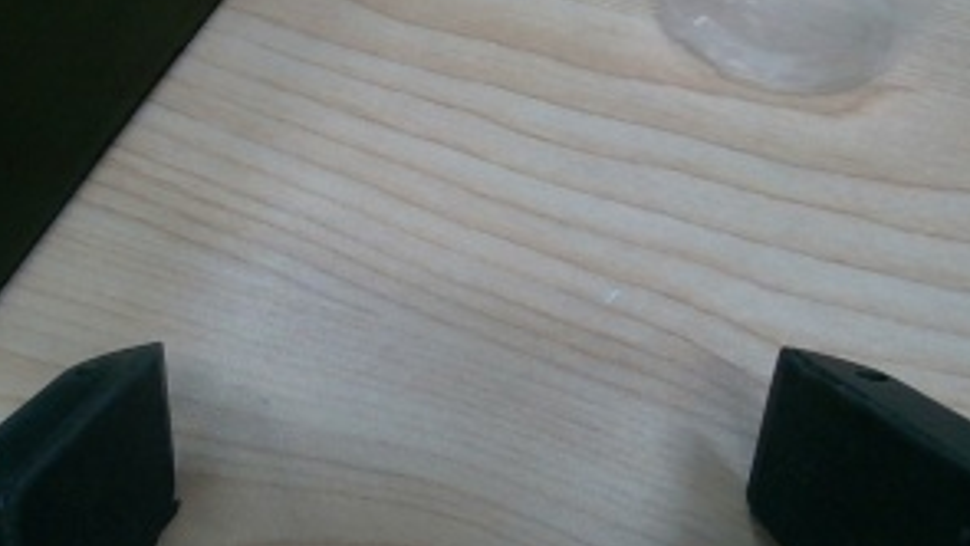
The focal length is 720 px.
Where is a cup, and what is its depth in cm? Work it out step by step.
Pixel: (800, 24)
Opposite edges: (665, 26), (915, 26)
Size in pixels = 915 - 665 = 250 px
Actual size ≈ 5.1 cm
Depth = focal length · actual size / size in pixels = 720 · 5.1 / 250 = 14.7 cm
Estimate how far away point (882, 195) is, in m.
0.125
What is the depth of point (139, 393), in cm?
8.1
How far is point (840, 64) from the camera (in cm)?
14.0
